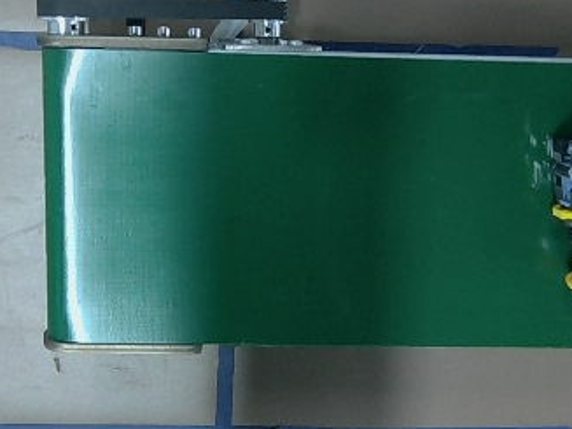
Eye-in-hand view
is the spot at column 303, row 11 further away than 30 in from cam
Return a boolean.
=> False
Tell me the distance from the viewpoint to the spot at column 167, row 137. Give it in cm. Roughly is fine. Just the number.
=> 40
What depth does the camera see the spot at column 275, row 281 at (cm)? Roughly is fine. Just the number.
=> 42
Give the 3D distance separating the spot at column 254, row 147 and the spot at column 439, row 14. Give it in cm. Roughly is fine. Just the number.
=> 15
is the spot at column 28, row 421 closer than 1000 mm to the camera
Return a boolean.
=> True
